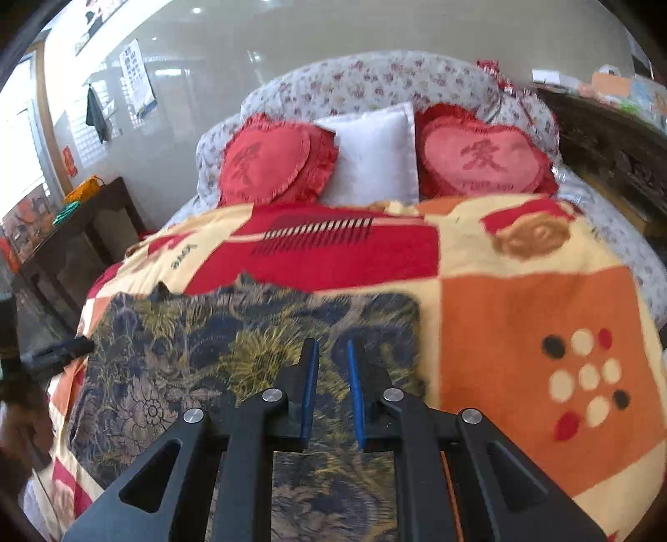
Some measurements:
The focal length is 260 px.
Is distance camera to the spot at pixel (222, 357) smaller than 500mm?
Yes

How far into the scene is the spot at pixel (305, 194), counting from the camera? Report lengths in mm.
About 559mm

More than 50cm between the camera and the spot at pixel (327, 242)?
No

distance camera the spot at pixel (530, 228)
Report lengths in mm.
About 284mm

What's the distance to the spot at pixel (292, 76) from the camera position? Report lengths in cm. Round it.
About 65cm

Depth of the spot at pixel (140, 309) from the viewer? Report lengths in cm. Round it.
About 27cm

